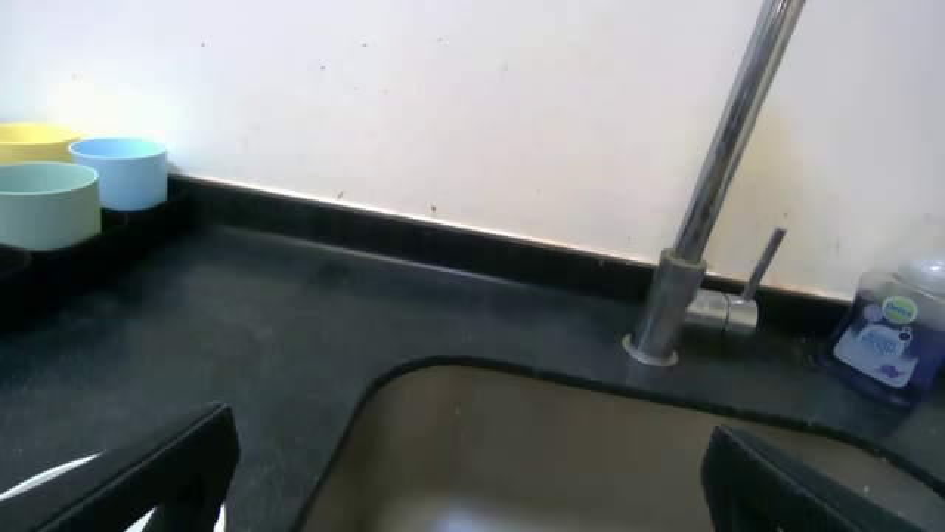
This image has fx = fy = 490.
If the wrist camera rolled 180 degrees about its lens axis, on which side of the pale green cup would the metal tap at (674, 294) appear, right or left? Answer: Left
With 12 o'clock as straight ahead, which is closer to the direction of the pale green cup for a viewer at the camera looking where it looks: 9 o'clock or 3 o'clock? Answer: 9 o'clock
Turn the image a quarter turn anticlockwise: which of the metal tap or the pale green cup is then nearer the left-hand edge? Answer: The pale green cup
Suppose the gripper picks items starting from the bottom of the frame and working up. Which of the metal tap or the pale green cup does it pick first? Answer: The metal tap
